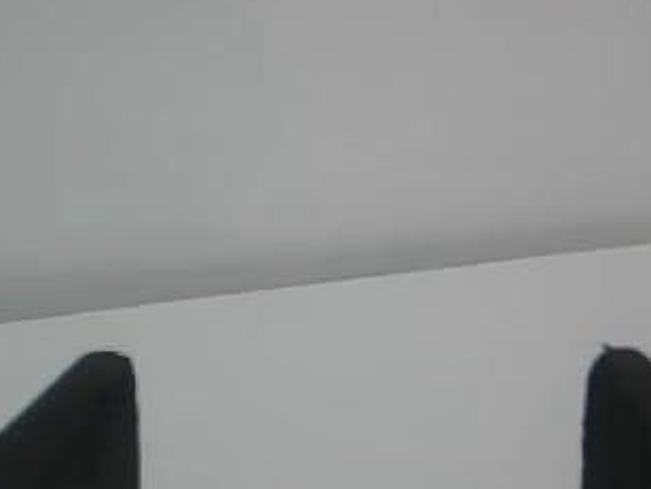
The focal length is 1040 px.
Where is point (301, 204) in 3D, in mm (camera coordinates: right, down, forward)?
(-12, -20, 516)

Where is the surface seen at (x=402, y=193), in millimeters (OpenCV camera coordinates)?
(39, -25, 521)

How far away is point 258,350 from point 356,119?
0.117 meters

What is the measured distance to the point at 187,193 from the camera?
1.648 ft

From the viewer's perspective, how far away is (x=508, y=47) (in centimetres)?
47.6

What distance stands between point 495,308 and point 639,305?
0.069 meters

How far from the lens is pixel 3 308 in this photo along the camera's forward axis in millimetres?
531

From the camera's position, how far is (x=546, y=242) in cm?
55.4

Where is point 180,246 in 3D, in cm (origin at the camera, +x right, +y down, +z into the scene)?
(-7.2, 0.1, 52.2)

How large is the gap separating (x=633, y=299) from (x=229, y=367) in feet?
0.651

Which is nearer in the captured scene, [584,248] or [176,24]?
[176,24]

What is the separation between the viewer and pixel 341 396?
0.461m

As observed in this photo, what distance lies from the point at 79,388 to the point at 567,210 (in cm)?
46.2

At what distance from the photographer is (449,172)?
1.693ft

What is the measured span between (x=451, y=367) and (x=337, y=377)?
52 millimetres

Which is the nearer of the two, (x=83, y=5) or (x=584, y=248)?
(x=83, y=5)

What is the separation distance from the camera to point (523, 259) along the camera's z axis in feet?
1.762

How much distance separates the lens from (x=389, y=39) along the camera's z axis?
0.464 metres

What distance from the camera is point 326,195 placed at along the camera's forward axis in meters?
0.515
